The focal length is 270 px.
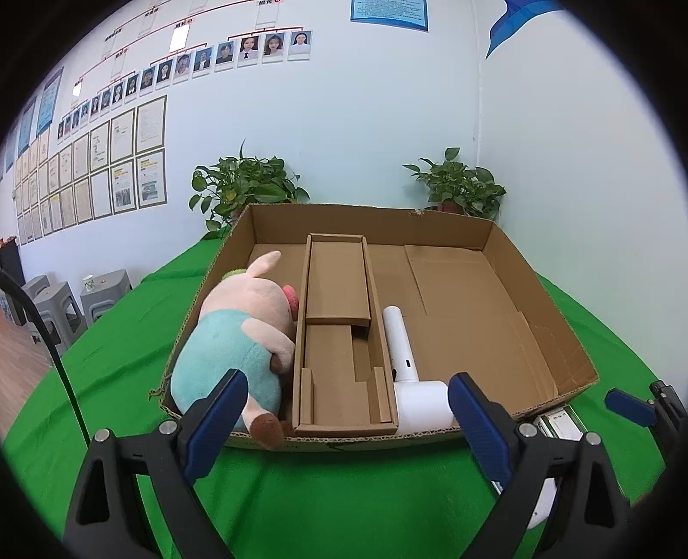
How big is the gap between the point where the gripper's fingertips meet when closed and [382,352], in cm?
10.3

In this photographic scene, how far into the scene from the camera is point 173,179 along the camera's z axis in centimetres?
107.7

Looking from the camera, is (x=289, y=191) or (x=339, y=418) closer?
(x=339, y=418)

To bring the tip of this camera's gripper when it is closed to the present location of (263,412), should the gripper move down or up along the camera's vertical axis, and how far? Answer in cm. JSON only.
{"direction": "down", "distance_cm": 4.1}

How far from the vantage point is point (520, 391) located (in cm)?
25.6

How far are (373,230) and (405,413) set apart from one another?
1.044 ft

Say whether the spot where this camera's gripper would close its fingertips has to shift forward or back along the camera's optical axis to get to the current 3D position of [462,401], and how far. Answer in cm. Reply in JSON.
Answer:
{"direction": "back", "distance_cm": 3.7}

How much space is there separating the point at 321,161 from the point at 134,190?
3.672 feet

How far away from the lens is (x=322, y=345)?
262mm

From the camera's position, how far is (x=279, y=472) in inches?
7.54

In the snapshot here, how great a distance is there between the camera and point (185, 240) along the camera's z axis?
4.031 ft

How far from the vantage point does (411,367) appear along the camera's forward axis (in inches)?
9.55

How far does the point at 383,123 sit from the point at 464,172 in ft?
1.401

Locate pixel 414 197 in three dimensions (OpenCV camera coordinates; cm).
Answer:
(32.7, -47.7, 117.1)

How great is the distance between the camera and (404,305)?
1.163ft

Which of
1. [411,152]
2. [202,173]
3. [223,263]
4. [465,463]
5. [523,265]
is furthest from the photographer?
[411,152]

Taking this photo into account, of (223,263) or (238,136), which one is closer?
(223,263)

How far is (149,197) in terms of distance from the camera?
1105 mm

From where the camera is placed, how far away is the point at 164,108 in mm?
881

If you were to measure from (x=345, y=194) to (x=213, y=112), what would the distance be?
81.6cm

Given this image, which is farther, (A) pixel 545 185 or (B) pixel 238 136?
(B) pixel 238 136

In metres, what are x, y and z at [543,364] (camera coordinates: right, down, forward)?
(0.272, 0.093, 0.281)

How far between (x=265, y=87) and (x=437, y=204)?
3.284 ft

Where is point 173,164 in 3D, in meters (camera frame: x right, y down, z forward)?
(-0.915, -0.699, 1.042)

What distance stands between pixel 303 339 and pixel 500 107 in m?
1.215

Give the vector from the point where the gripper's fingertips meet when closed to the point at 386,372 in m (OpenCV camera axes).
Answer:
(0.034, 0.028, 0.082)

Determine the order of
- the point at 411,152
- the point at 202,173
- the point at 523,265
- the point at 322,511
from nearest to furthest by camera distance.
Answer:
the point at 322,511, the point at 523,265, the point at 202,173, the point at 411,152
